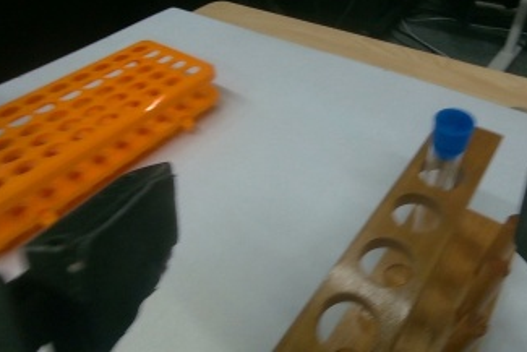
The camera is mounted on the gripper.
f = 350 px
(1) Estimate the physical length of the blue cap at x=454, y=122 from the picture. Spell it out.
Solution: two centimetres
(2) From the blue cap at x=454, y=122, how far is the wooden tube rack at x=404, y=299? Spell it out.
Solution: seven centimetres
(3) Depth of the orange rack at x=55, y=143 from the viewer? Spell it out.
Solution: twenty-eight centimetres
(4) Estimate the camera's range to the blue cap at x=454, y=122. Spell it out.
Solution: fifteen centimetres
